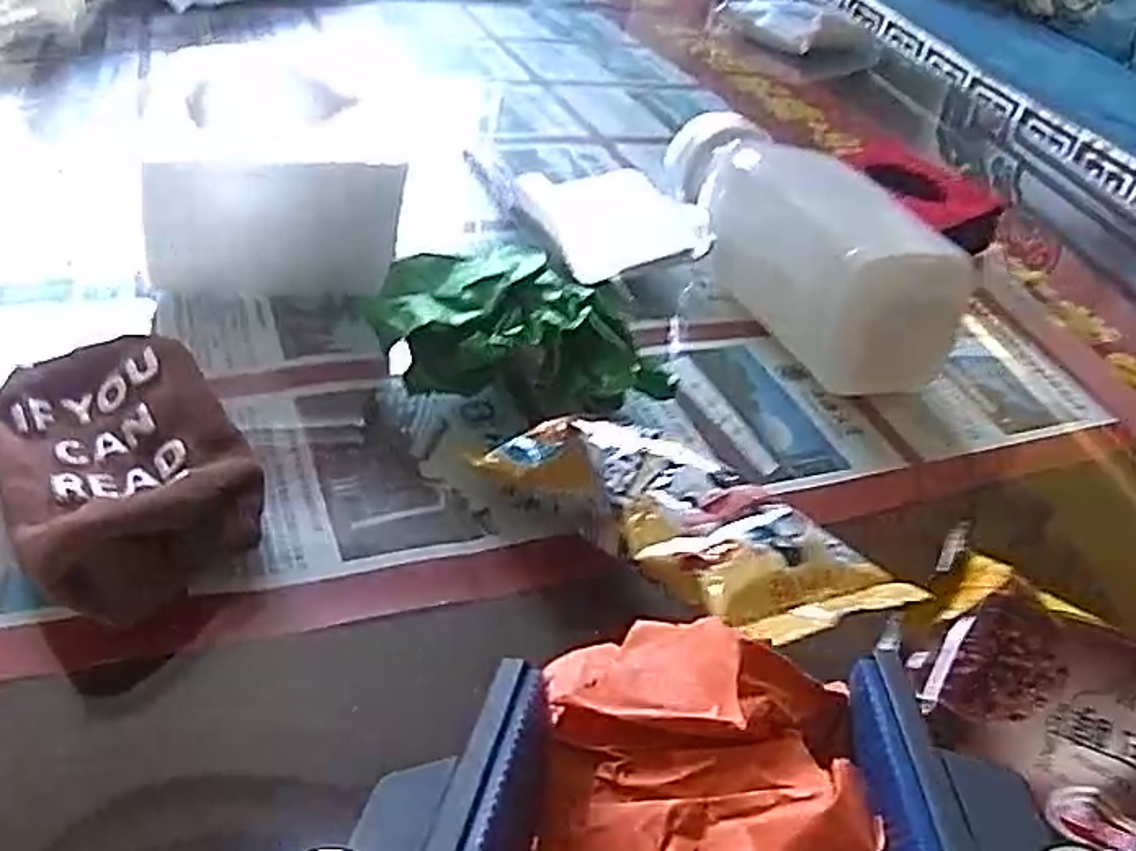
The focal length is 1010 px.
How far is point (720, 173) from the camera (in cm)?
35.0
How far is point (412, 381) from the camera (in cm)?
26.0
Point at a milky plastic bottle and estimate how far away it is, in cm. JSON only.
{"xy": [816, 249], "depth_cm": 30.7}
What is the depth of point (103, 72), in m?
0.431
